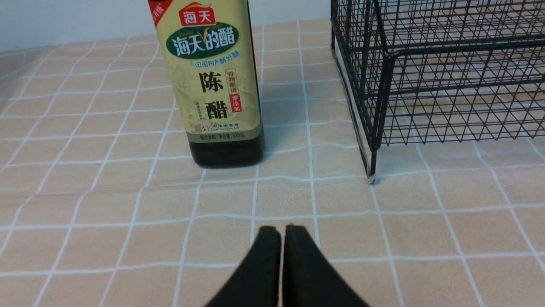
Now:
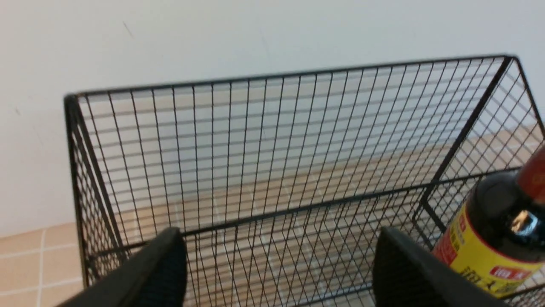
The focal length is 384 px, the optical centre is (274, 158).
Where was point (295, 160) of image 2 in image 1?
out of view
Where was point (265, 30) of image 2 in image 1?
out of view
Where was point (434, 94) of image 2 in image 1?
out of view
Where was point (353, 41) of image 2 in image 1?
out of view
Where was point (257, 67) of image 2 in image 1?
out of view
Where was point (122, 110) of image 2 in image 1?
out of view
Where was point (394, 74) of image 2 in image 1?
out of view
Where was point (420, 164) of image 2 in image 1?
out of view
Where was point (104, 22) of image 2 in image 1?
out of view
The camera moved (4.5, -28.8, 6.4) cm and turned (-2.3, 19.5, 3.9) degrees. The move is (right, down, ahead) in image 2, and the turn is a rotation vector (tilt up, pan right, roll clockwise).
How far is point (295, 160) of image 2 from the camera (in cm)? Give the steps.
Same point in image 1: out of view, so can't triangulate
Depth by eye ≈ 52.4 cm
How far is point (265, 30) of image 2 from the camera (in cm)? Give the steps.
Same point in image 1: out of view, so can't triangulate
Depth by eye ≈ 34.0 cm
